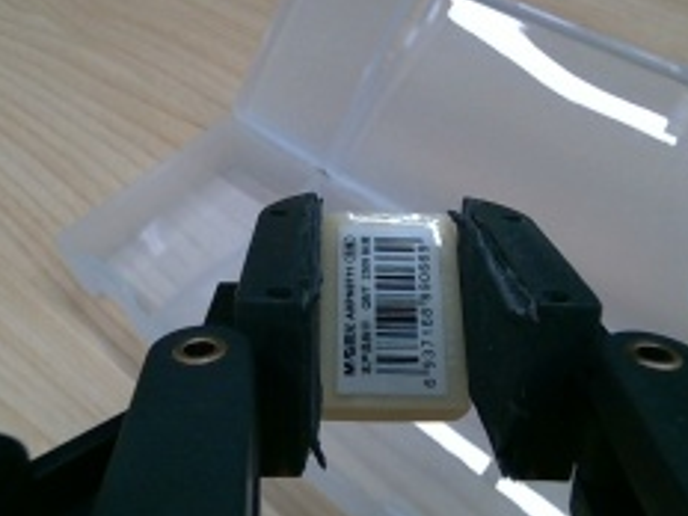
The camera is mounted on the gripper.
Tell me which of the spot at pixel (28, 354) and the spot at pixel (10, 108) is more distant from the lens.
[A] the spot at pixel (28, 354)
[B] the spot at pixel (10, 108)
[B] the spot at pixel (10, 108)
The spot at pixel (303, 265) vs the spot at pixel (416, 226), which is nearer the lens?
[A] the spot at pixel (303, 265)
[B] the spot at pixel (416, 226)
[A] the spot at pixel (303, 265)
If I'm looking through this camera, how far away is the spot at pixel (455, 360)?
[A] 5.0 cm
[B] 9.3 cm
[B] 9.3 cm
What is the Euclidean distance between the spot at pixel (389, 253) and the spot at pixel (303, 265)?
2.1 cm
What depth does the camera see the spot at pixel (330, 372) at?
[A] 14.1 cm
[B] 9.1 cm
[B] 9.1 cm
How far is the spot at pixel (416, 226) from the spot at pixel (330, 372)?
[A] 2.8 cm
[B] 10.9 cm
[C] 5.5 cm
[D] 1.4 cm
[A] 2.8 cm
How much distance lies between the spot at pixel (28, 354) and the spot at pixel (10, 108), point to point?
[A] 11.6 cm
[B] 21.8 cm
[A] 11.6 cm
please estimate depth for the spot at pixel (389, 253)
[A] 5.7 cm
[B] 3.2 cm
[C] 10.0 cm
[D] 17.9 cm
[C] 10.0 cm
